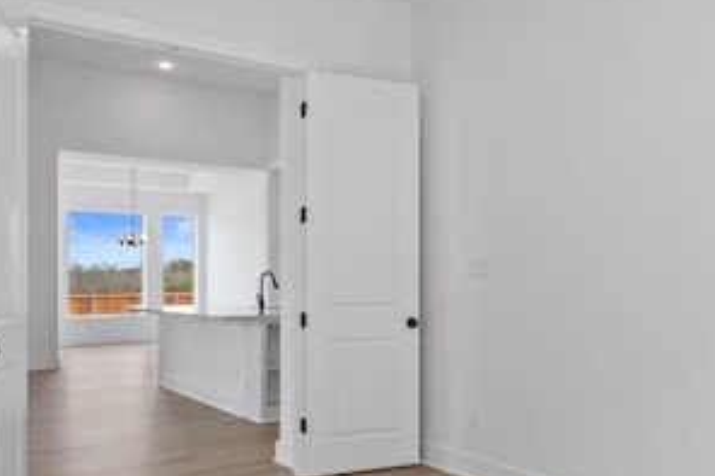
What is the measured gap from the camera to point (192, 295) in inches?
531

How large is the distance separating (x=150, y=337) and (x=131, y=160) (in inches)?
222

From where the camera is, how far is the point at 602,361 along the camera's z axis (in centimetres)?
358

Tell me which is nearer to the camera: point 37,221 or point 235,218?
point 37,221

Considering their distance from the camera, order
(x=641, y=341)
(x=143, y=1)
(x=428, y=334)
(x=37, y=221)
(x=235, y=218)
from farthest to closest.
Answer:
(x=235, y=218), (x=37, y=221), (x=428, y=334), (x=143, y=1), (x=641, y=341)

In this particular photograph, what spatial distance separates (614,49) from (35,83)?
622cm

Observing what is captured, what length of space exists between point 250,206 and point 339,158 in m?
7.92

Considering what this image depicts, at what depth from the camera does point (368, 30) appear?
4.85m

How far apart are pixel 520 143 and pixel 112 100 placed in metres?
5.33

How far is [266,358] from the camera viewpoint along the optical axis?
20.1 feet

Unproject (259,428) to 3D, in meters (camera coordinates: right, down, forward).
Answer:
(-0.79, 1.56, 5.73)

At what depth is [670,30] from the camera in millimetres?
3372

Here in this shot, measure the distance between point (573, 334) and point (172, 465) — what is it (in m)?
2.66

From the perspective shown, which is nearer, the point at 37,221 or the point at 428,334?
the point at 428,334

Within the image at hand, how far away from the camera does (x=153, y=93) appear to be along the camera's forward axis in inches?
319

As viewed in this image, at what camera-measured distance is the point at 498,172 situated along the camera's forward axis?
429cm

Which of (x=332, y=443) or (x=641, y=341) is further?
(x=332, y=443)

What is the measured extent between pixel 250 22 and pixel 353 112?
81 cm

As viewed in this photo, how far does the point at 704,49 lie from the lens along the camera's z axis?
322 cm

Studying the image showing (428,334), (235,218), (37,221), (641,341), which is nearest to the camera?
(641,341)

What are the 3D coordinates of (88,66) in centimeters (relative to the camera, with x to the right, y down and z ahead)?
(-288, -181, 787)

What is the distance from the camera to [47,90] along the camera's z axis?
7766mm

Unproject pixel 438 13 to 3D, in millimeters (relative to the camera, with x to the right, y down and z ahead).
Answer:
(535, -1463, 4812)
